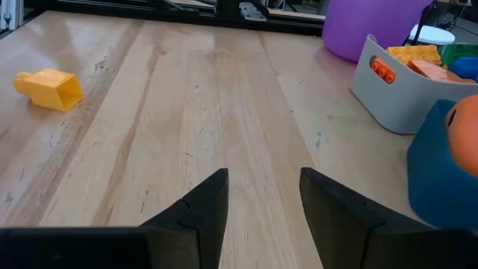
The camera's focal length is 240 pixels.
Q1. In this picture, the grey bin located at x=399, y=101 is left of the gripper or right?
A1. right

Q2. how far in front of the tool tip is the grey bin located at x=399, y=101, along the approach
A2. 191 mm

